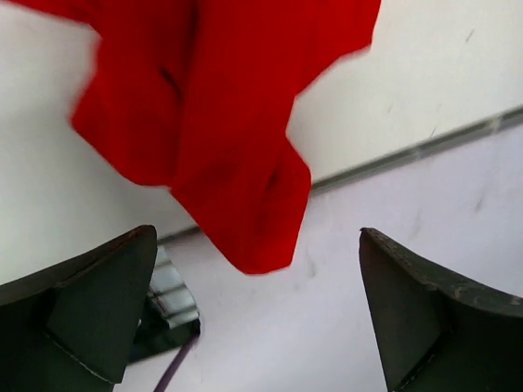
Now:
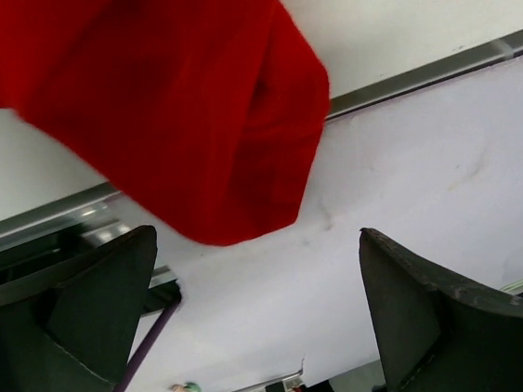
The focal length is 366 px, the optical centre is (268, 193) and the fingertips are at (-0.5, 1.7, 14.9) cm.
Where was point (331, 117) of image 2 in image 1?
[312, 192]
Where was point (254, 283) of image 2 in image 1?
[256, 323]
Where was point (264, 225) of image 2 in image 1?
[269, 265]
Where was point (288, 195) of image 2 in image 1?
[285, 245]
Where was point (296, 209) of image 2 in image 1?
[291, 254]
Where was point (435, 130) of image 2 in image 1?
[381, 201]
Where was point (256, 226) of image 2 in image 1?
[265, 266]
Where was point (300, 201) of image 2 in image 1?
[294, 249]
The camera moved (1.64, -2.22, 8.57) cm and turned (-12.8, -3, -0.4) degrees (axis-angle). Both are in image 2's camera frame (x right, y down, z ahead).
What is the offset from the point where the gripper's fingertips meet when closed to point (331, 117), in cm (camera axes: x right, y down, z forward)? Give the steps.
In image 1: (312, 192)
Lens distortion: small
With the camera's turn undone = (312, 192) rotated by (12.8, 3, 0.4) degrees = (333, 109)
Shift in y = 109 - 117 = -8 px, too small to triangulate
Estimated depth ≈ 15.5 cm
Right of the camera = (x - centre x) * depth / focal length = (331 - 268) * 15.5 / 366 = 2.7 cm
Down from the camera = (y - centre y) * depth / focal length = (117 - 193) * 15.5 / 366 = -3.2 cm
Offset = (right, down, depth) - fingertips = (2.7, -3.2, 15.5) - (-0.5, 1.7, 14.9) = (3.2, -4.9, 0.6) cm
Between the fingers? no
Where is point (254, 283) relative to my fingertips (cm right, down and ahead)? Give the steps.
In image 1: (256, 323)
Lens distortion: small
With the camera's turn undone = (256, 323) rotated by (12.8, 3, 0.4) degrees = (275, 236)
Shift in y = 236 - 283 = -47 px
Pixels from centre = 236 - 193 = 43 px
Depth = (focal length * move down - pixels from centre * move ahead) / shift = (366 * (-2.22) - 43 * 8.57) / (-47) = (-812.52 - 368.51) / (-47) = -1181.03 / (-47) = 25.1 cm
Right of the camera = (x - centre x) * depth / focal length = (254 - 268) * 25.1 / 366 = -1.0 cm
Down from the camera = (y - centre y) * depth / focal length = (283 - 193) * 25.1 / 366 = 6.2 cm
Offset = (right, down, depth) - fingertips = (-1.0, 6.2, 25.1) - (-0.5, 1.7, 14.9) = (-0.5, 4.5, 10.2) cm
Between the fingers? no
